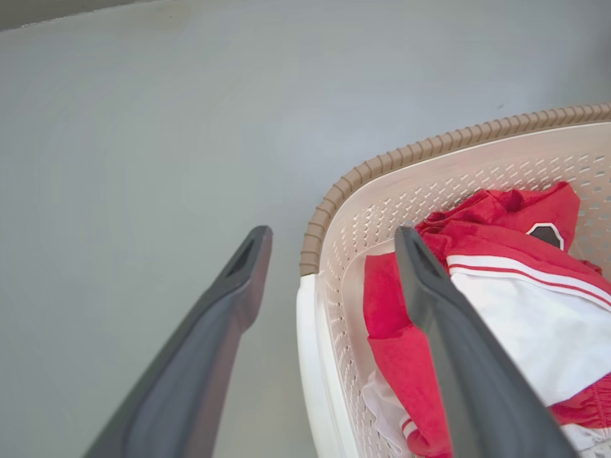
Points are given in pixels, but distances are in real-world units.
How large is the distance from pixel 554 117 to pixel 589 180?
0.087 m

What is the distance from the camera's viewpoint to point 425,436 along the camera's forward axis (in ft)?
0.628

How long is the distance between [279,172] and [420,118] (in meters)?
0.136

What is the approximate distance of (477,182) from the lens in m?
0.226

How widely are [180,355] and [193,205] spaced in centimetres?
21.2

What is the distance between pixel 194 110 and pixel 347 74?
0.143 metres

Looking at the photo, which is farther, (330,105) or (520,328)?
(330,105)

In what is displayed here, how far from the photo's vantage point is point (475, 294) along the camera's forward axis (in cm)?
20.7

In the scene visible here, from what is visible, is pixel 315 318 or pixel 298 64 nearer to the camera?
pixel 315 318

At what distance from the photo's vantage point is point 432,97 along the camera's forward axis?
0.274 meters

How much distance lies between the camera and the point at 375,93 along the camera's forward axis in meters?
0.275

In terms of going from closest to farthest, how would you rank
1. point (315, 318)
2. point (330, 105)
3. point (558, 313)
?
point (315, 318) → point (558, 313) → point (330, 105)

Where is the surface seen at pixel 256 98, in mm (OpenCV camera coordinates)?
(-44, -119, 278)

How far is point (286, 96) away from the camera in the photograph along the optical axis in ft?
0.910

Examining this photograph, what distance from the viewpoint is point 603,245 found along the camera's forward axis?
0.760 feet

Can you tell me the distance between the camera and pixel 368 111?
10.74 inches

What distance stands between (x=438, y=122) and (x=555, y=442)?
270mm

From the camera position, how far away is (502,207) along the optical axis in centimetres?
23.4

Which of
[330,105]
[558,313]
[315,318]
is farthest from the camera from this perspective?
[330,105]

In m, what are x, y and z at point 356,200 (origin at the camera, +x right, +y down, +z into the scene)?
(0.030, -0.017, 0.181)

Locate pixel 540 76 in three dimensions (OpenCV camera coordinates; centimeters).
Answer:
(22.7, -14.8, 27.6)

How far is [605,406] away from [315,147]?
28.3 cm
